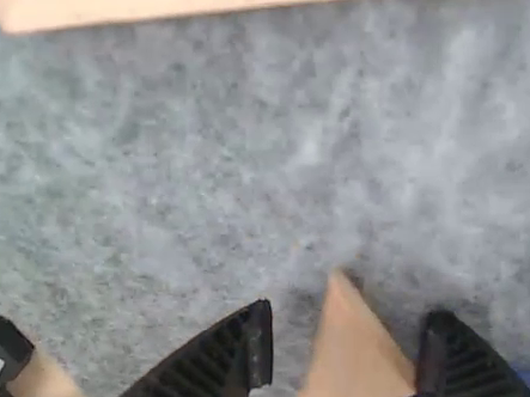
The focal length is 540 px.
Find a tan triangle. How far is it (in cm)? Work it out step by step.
Location: (359, 372)
Edges: (313, 349), (413, 375)
Span in the image = √((413 − 313)² + (375 − 349)²) = 103 px
Real span ≈ 2.3 cm
Distance from the camera = focal length × real span / span in the image = 540 × 2.3 / 103 = 12.1 cm
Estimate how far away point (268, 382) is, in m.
0.121
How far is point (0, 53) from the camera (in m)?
0.099
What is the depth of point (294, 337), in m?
0.122
